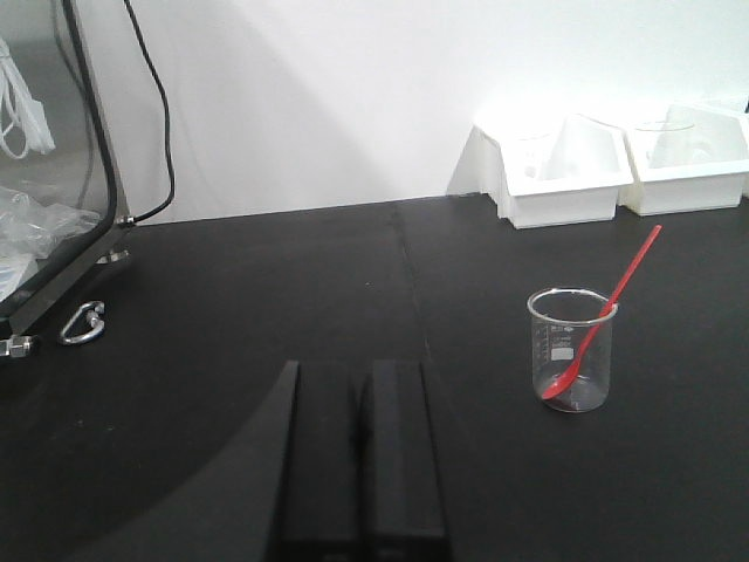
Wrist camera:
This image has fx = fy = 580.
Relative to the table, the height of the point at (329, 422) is 19.9 cm.
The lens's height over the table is 25.8 cm.
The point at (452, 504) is 20.1 cm above the table.
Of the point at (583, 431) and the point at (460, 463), the point at (460, 463) is higher.
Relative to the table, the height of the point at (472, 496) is 20.0 cm.
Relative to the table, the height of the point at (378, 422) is 20.1 cm.
